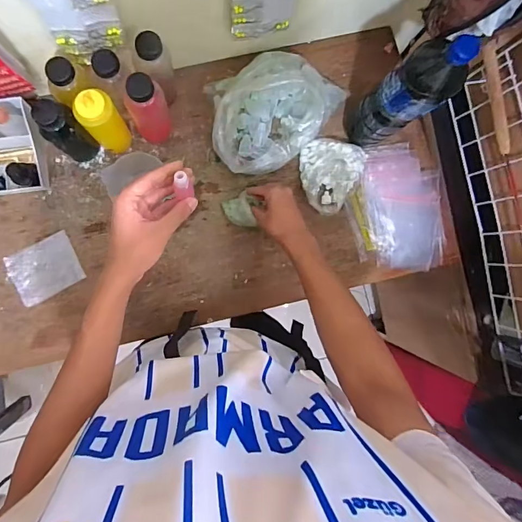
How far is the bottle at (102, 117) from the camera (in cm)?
65.8
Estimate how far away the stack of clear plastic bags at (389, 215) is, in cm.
76.0
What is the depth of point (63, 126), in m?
0.635
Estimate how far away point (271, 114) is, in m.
0.688
